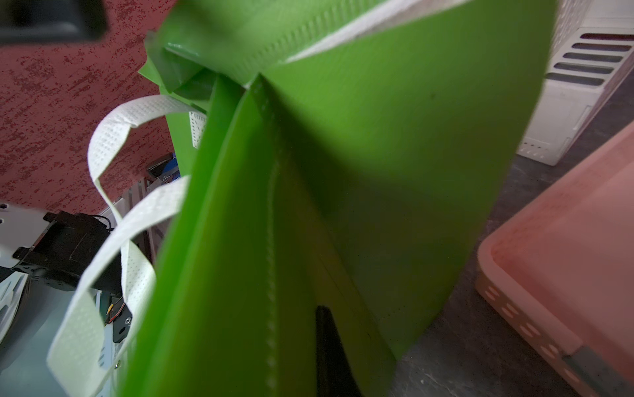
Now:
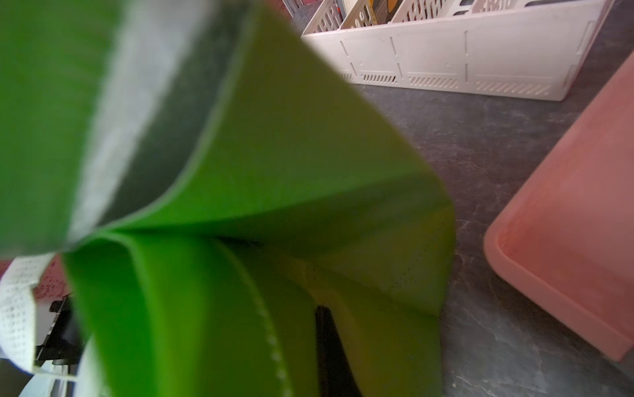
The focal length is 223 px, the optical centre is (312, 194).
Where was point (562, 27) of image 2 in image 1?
[566, 104]
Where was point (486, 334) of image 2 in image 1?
[458, 342]
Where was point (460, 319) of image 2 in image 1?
[437, 325]
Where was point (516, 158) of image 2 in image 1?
[509, 202]
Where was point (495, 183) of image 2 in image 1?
[488, 218]
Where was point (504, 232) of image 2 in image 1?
[496, 246]
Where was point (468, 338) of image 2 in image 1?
[442, 343]
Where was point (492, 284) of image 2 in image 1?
[471, 301]
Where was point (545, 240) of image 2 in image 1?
[522, 273]
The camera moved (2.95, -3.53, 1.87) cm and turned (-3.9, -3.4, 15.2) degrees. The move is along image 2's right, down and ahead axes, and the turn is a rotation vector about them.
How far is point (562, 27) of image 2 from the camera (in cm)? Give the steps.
Match in image 1: (566, 104)
Lens distortion: small, but non-square pixels can throw off triangulation
Depth by eye ≈ 16.9 cm
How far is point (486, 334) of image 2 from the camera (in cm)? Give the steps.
Match in image 1: (458, 342)
Lens distortion: small, but non-square pixels can throw off triangulation
Depth by eye ≈ 18.2 cm
